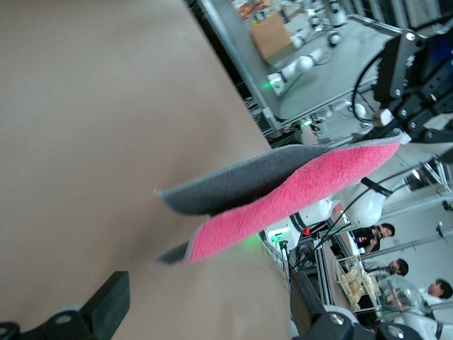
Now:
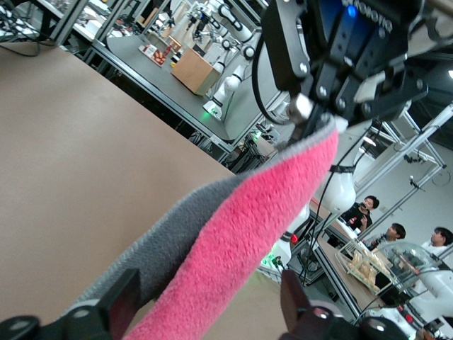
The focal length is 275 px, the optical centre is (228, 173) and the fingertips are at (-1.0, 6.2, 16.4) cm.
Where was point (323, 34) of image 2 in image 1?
[424, 71]
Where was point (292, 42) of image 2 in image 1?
[399, 73]
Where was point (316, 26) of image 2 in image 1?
[422, 64]
